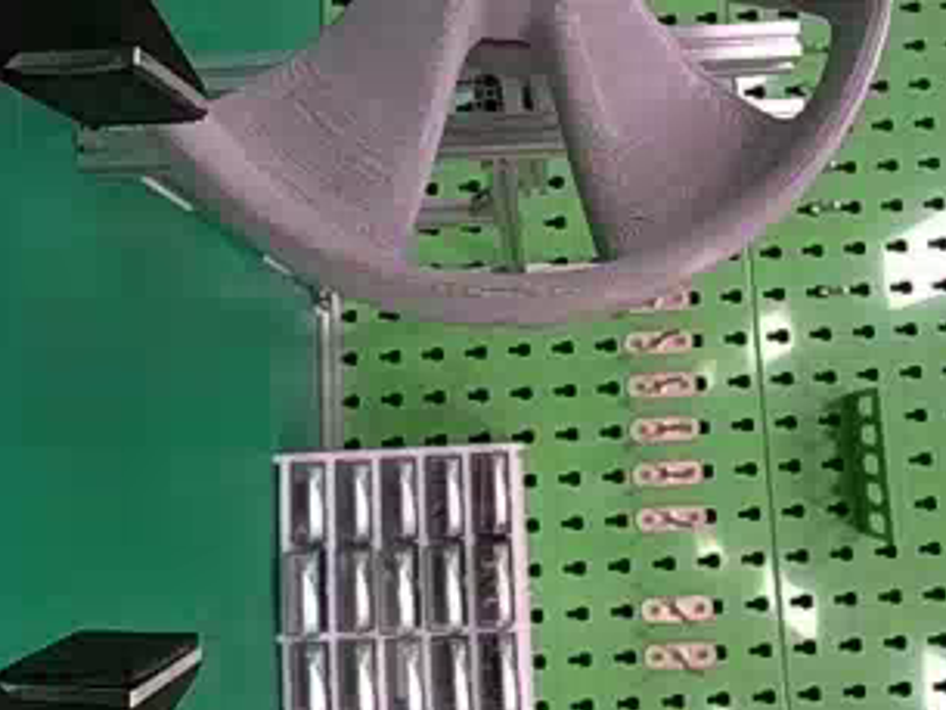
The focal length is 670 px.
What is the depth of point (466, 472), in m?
0.607
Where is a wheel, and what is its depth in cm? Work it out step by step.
Location: (305, 162)
Edge pixels: (175, 162), (826, 162)
Span in pixels = 826 - 175 = 651 px
Real span ≈ 22.0 cm
Distance = focal length * real span / span in pixels = 670 * 22.0 / 651 = 22.6 cm
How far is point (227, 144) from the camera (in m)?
0.225
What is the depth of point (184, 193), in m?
0.465
